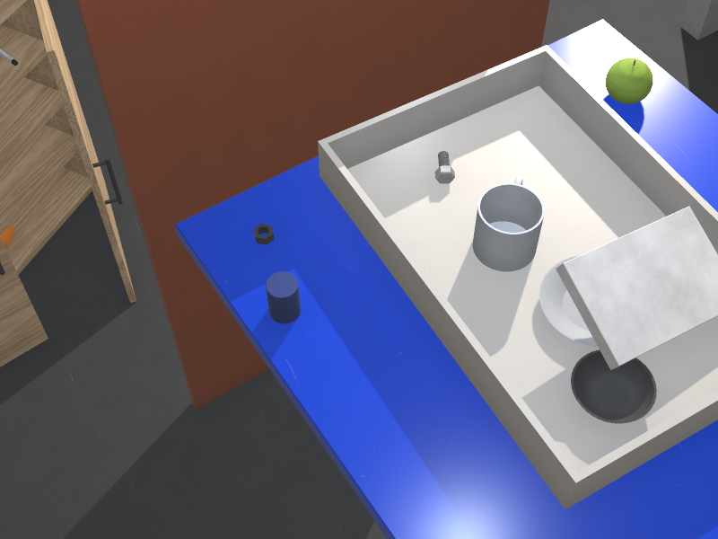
Operator: Please tell me the depth of the mug located at x=510, y=216 as seen from the camera.
Robot: ~4.6 feet.
Operator: Is the bowl located at x=613, y=388 in front of the point at x=70, y=363, as seen from the camera?
Robot: Yep.
Operator: What's the range from the camera to the point at x=586, y=249?
Robot: ~4.6 feet.
Operator: how far away is the bolt located at x=444, y=169 from the camera in this shot
Robot: ~4.8 feet.
